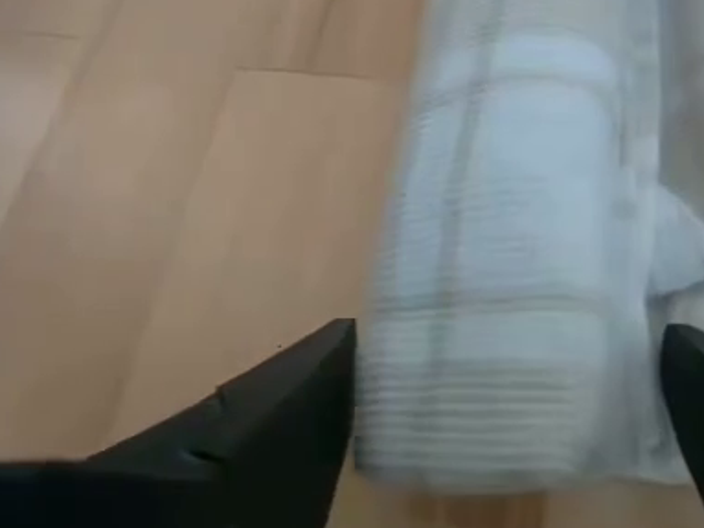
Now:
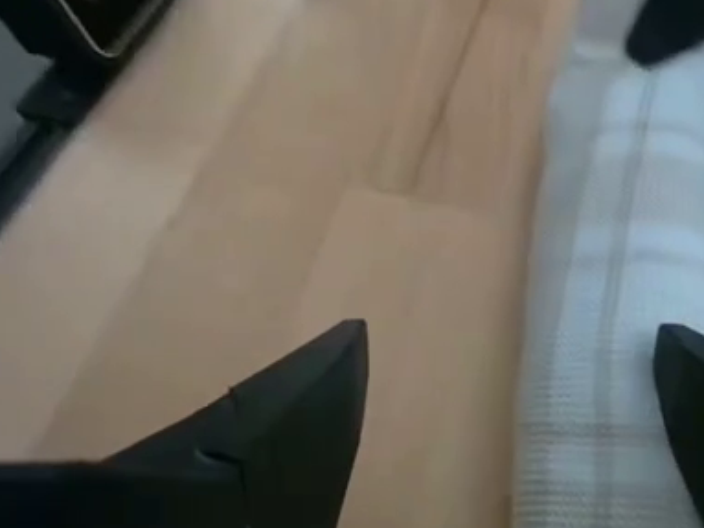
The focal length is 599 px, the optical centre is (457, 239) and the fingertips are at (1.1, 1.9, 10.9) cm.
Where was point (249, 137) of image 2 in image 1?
[128, 26]
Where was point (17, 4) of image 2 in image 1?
out of view
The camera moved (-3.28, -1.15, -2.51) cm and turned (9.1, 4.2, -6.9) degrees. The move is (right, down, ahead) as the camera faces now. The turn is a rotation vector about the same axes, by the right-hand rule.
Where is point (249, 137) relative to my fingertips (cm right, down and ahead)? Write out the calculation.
Same point in image 1: (128, 26)
Lens distortion: small
Corrected for the turn = (128, 26) rotated by (-9.1, -4.2, 6.9) degrees = (109, 82)
Shift in x = 109 - 249 = -140 px
Pixels from centre = 109 - 457 = -348 px
Depth = (focal length * move right - pixels from centre * move ahead) / shift = (599 * (-3.28) - (-348) * (-2.51)) / (-140) = (-1964.72 - 873.48) / (-140) = -2838.2 / (-140) = 20.3 cm
Right of the camera = (x - centre x) * depth / focal length = (249 - 457) * 20.3 / 599 = -7.0 cm
Down from the camera = (y - centre y) * depth / focal length = (137 - 239) * 20.3 / 599 = -3.5 cm
From the fingertips = (right, down, depth) - fingertips = (-7.0, -3.5, 20.3) - (1.1, 1.9, 10.9) = (-8.1, -5.4, 9.4) cm
Between the fingers? no
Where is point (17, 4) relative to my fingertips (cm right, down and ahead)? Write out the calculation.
Same point in image 1: out of view, so can't triangulate
Depth: about 17.9 cm
Right of the camera: about -13.3 cm
Down from the camera: about -7.1 cm
From the fingertips = (right, down, depth) - fingertips = (-13.3, -7.1, 17.9) - (1.1, 1.9, 10.9) = (-14.4, -9.0, 7.0) cm
Between the fingers? no
